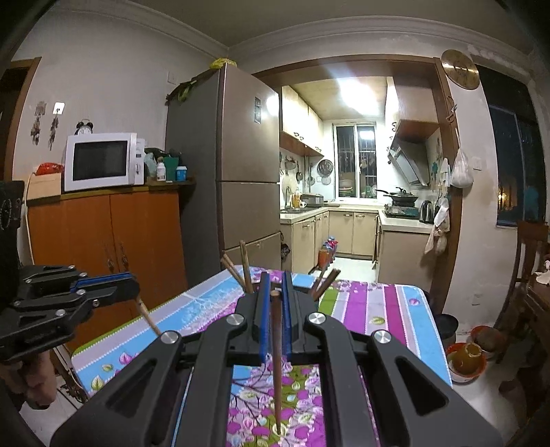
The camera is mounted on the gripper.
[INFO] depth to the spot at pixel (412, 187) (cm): 232
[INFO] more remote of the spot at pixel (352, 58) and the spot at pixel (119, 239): spot at pixel (352, 58)
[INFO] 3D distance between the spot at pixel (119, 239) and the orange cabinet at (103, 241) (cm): 8
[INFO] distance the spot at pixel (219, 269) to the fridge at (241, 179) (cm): 50
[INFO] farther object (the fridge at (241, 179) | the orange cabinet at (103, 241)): fridge
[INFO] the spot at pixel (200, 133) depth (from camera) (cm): 105
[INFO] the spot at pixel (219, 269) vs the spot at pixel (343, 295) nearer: spot at pixel (343, 295)
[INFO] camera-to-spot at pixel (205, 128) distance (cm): 102
